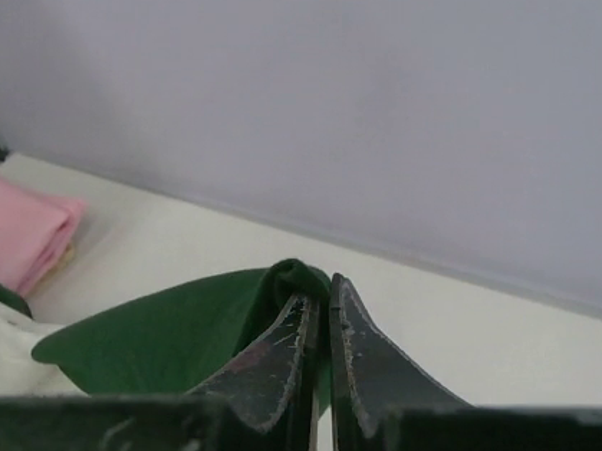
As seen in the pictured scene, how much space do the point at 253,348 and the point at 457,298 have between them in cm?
71.7

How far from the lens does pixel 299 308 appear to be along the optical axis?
0.385ft

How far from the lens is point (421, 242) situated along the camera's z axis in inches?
31.65

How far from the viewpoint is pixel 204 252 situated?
846mm

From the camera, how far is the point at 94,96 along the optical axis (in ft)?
2.801

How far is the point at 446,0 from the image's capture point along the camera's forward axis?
550mm

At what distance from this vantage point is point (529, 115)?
602 mm

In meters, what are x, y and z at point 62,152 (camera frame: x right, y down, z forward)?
(-0.405, -0.124, 0.985)

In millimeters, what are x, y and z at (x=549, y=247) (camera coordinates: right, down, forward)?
(327, 29, 719)

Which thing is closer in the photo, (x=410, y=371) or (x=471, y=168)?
(x=410, y=371)

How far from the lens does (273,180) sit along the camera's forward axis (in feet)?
2.726

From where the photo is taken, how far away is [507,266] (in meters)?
0.772

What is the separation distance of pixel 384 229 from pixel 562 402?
1.064ft

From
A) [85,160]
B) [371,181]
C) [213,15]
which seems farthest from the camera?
[85,160]

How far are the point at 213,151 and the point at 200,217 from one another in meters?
0.117

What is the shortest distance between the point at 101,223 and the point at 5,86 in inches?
10.71

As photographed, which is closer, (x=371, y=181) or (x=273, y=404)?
(x=273, y=404)

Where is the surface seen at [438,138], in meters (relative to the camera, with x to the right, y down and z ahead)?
(0.167, -0.105, 0.669)

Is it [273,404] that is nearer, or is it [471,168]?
[273,404]

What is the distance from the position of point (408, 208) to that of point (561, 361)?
0.914ft

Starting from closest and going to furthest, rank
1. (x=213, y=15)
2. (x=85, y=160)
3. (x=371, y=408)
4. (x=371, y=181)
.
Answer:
(x=371, y=408) → (x=213, y=15) → (x=371, y=181) → (x=85, y=160)

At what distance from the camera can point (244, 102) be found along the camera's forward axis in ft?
2.453

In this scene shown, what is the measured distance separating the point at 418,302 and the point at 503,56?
0.351 m
